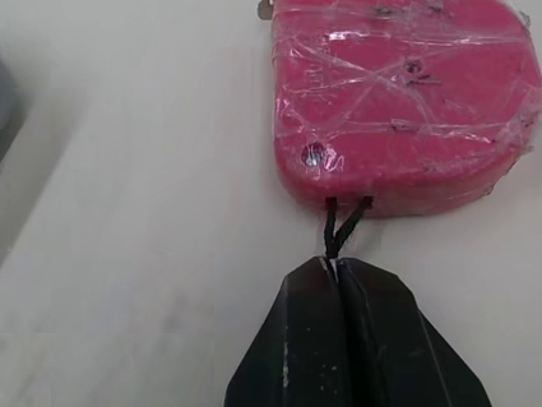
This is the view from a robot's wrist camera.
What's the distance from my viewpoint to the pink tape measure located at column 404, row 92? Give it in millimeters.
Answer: 104 mm.
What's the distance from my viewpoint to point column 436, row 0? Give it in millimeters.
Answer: 115 mm.
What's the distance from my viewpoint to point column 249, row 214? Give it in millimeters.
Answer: 111 mm.
